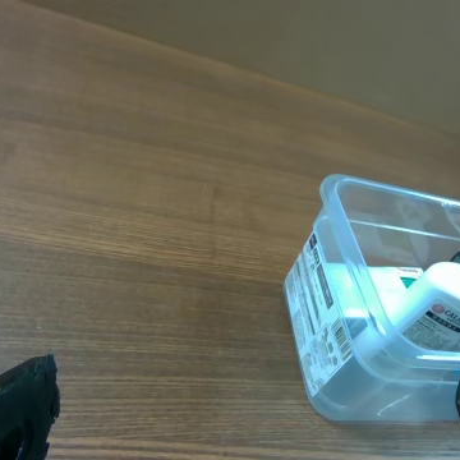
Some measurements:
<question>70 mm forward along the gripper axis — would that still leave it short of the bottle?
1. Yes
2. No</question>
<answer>1</answer>
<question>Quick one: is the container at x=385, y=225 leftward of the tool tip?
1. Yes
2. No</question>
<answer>2</answer>
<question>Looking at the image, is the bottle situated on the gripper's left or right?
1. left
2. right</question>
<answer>2</answer>
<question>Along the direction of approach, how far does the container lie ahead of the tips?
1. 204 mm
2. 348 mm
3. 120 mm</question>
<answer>1</answer>
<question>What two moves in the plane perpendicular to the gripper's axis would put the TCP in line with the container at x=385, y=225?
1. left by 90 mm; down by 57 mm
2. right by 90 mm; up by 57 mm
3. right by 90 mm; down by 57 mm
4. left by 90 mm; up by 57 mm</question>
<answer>3</answer>
